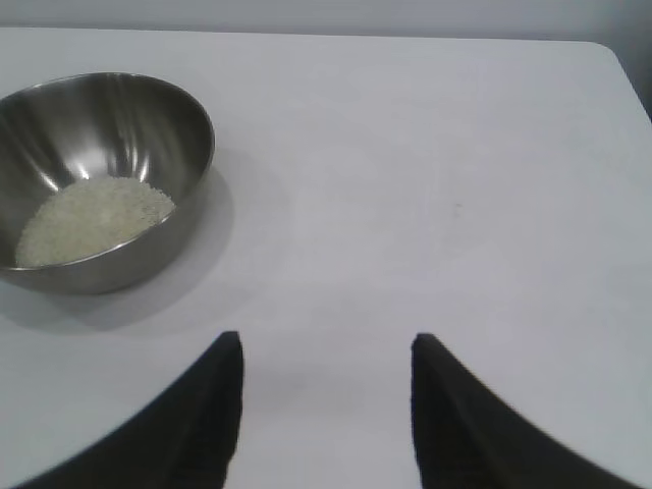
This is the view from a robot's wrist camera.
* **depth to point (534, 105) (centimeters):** 53.2
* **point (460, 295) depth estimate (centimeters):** 38.3
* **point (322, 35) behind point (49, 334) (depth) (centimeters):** 26.7
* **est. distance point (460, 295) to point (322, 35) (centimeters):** 39.9
